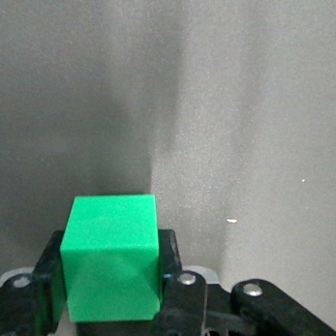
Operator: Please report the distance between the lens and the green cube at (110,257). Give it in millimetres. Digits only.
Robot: 136
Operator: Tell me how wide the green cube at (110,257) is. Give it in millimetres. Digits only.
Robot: 35
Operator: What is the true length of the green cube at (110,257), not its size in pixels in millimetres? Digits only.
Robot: 49
